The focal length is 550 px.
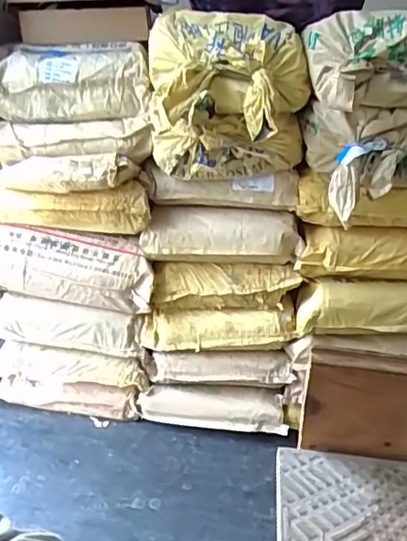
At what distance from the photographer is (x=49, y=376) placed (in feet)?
4.99

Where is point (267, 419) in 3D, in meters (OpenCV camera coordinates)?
(0.176, 0.409, 1.488)

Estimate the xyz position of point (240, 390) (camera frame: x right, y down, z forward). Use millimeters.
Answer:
(103, 328, 1489)

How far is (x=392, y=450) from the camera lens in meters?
0.47

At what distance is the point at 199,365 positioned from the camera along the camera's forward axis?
1479mm

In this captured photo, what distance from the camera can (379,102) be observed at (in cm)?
118.6

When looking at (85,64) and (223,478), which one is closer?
(85,64)

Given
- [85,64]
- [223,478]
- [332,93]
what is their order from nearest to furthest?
[332,93], [85,64], [223,478]

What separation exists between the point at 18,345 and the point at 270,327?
667 millimetres

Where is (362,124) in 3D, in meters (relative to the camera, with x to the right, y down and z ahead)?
(0.360, -0.330, 1.208)

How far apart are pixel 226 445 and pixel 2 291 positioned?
0.73 meters

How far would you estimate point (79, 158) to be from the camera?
1287 mm

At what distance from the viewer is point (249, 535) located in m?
1.27

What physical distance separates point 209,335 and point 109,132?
0.57 meters

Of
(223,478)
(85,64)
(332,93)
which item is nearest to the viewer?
(332,93)

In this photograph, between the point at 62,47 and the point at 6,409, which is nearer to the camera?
the point at 62,47

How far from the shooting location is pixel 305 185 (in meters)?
1.30

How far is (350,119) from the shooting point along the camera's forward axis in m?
1.20

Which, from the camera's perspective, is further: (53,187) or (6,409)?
(6,409)

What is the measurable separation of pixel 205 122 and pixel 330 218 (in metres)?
0.40

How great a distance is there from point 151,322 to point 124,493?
0.43 meters

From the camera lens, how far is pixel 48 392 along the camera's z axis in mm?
1537

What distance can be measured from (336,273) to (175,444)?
0.64 m
